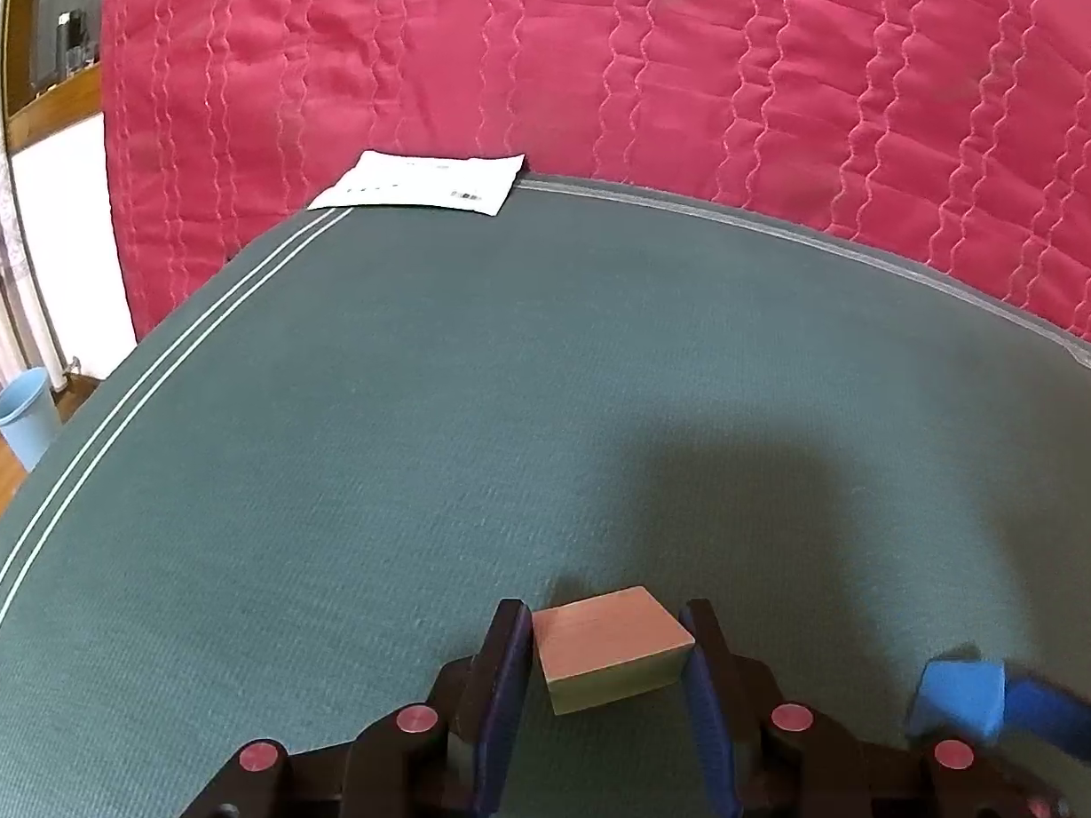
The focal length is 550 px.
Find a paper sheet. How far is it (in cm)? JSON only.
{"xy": [470, 186], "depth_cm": 35.1}
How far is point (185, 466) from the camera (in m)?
0.166
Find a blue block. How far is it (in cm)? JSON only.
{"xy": [959, 694], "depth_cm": 13.2}
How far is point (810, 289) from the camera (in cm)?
31.7
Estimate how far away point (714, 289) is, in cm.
29.7
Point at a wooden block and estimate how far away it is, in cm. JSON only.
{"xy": [613, 647], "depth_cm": 11.3}
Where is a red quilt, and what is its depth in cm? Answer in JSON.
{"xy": [668, 21], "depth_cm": 30.6}
